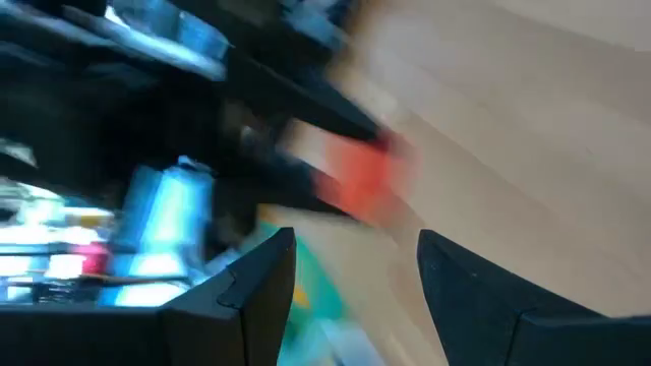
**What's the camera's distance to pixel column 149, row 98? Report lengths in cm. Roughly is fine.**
16 centimeters.

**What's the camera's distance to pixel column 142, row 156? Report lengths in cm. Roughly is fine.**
17 centimeters.

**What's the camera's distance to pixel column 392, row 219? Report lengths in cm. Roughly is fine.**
44 centimeters.

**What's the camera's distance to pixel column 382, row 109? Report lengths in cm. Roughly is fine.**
47 centimeters.

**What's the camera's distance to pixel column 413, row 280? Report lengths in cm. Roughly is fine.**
40 centimeters.

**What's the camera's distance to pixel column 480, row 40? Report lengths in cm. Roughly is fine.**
37 centimeters.

